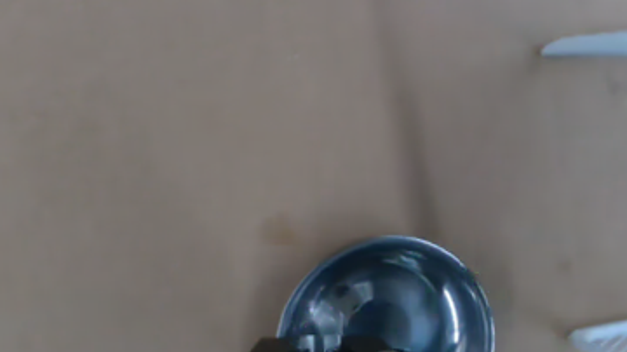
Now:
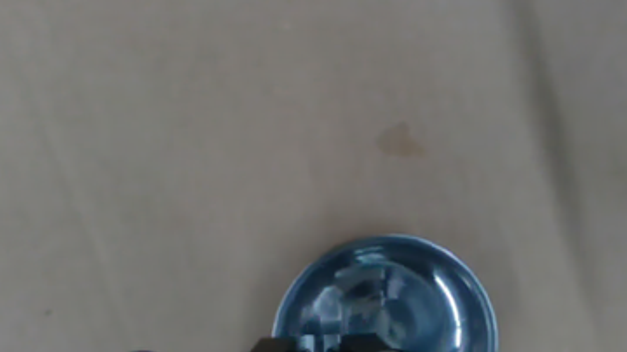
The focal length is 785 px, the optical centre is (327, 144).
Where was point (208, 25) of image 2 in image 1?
[92, 99]
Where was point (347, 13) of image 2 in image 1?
[238, 101]
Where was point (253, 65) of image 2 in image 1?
[136, 144]
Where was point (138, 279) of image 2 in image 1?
out of view
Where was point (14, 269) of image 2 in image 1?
out of view
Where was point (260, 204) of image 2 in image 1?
[128, 286]
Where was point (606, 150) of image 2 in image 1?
[475, 258]
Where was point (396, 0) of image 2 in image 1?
[287, 94]
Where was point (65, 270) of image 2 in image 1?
out of view
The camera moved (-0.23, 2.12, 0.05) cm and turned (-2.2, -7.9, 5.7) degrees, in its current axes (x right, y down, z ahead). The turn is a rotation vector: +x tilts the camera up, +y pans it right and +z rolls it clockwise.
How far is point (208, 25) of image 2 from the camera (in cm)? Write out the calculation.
In image 1: (92, 99)
Lens distortion: small
Corrected for the turn = (92, 99) rotated by (2.2, 7.9, -5.7) degrees = (201, 88)
Parallax in y = 88 - 25 = 63 px
Pixels from centre = 88 - 144 = -56 px
Depth = (focal length * move down - pixels from centre * move ahead) / parallax = (785 * 2.12 - (-56) * 0.05) / 63 = (1664.2 - (-2.8)) / 63 = 1667 / 63 = 26.5 cm
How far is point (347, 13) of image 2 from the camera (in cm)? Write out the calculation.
In image 1: (238, 101)
Lens distortion: small
Corrected for the turn = (238, 101) rotated by (2.2, 7.9, -5.7) degrees = (341, 75)
Parallax in y = 75 - 13 = 62 px
Pixels from centre = 75 - 144 = -69 px
Depth = (focal length * move down - pixels from centre * move ahead) / parallax = (785 * 2.12 - (-69) * 0.05) / 62 = (1664.2 - (-3.45)) / 62 = 1667.65 / 62 = 26.9 cm
